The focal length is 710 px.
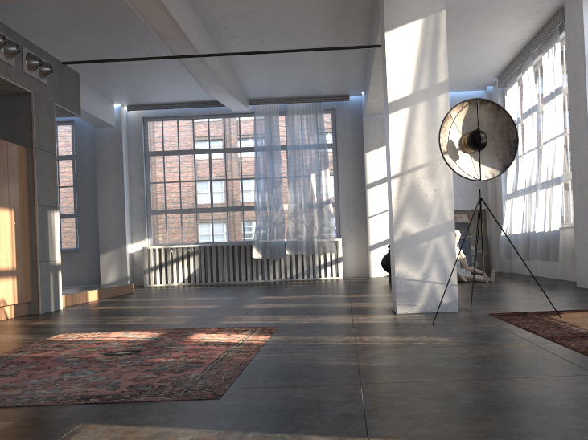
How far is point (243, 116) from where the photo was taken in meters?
15.9

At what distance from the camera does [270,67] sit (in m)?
12.9

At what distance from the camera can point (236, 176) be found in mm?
15851

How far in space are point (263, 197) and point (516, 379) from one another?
1261 cm

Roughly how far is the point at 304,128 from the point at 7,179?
8185 millimetres

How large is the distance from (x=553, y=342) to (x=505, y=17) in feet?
24.2

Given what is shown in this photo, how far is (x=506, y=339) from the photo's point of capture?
4600 millimetres

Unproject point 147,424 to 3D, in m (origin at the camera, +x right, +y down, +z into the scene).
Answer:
(-0.56, 0.78, 2.73)

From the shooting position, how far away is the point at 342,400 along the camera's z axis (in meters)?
2.98

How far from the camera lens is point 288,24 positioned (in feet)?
34.7

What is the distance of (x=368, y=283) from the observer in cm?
1253

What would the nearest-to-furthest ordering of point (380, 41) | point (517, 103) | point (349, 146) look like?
1. point (380, 41)
2. point (517, 103)
3. point (349, 146)

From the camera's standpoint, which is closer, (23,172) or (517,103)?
(23,172)

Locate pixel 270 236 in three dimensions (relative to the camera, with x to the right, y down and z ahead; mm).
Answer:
(-494, 355, 15254)

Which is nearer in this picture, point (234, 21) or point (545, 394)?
point (545, 394)

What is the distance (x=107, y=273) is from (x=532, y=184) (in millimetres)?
9077

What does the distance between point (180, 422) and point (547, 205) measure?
30.1 feet

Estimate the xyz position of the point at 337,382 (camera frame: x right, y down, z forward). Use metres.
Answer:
(0.21, 0.78, 3.39)

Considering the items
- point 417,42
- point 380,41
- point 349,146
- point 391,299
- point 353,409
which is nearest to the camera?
point 353,409

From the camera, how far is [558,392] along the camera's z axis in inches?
115

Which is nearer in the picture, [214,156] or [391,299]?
[391,299]

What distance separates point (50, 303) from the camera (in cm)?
912

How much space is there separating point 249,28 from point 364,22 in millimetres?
1705
